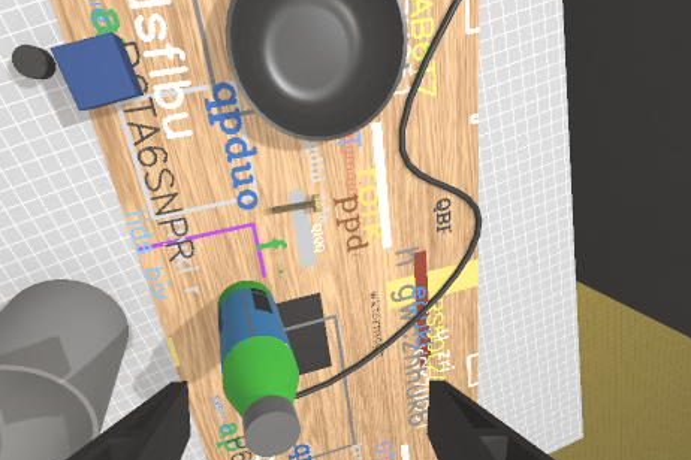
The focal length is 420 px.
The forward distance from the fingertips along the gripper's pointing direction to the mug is 16.1 cm.
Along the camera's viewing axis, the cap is 25.0 cm out.
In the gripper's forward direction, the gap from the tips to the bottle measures 11.6 cm.
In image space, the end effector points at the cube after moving up.
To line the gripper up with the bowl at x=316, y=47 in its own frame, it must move 15.5 cm up.
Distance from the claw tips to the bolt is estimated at 22.1 cm.
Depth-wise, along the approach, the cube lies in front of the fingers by 14.7 cm.
